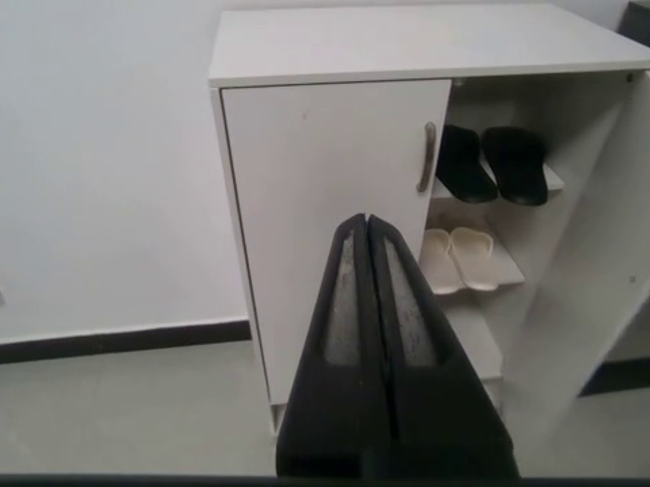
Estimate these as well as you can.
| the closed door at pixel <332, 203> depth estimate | 50.8 cm. |
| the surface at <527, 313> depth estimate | 74.7 cm. |
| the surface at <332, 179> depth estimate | 48.6 cm. |
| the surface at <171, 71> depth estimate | 64.0 cm. |
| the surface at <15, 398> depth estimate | 92.2 cm. |
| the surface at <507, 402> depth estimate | 84.7 cm. |
